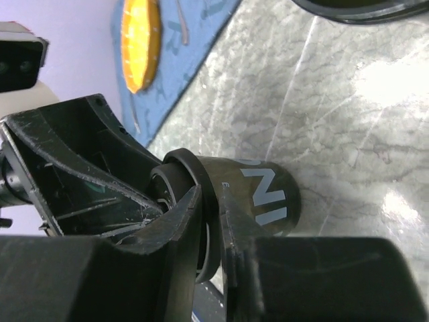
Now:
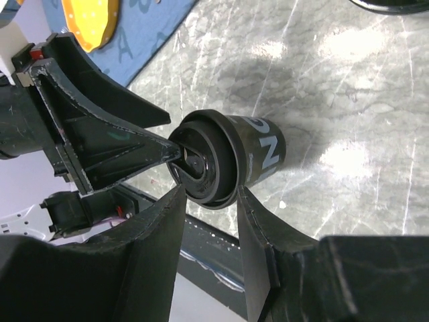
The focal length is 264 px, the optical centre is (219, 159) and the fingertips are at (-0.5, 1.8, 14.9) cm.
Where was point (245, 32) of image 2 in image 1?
[258, 70]
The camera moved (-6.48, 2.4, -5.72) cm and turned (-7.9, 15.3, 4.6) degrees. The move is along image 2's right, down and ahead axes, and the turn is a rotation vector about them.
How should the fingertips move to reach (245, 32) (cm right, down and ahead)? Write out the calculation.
Same point in image 1: (258, 70)
Lens distortion: small
Without the rotation = (258, 70) rotated by (7.9, -15.3, -4.6) degrees = (178, 27)
Shift in x = 178 − 245 = -67 px
Pixels from centre = 178 − 219 = -41 px
Depth = (focal length × move right − pixels from centre × move ahead) / shift = (264 × (-6.48) − (-41) × (-5.72)) / (-67) = (-1710.72 − 234.52) / (-67) = -1945.24 / (-67) = 29.0 cm
Right of the camera = (x − centre x) × depth / focal length = (245 − 219) × 29.0 / 264 = 2.9 cm
Down from the camera = (y − centre y) × depth / focal length = (32 − 159) × 29.0 / 264 = -14.0 cm
Offset = (right, down, depth) − fingertips = (2.9, -14.0, 29.0) − (-0.5, 1.8, 14.9) = (3.4, -15.8, 14.1) cm
Between the fingers? no
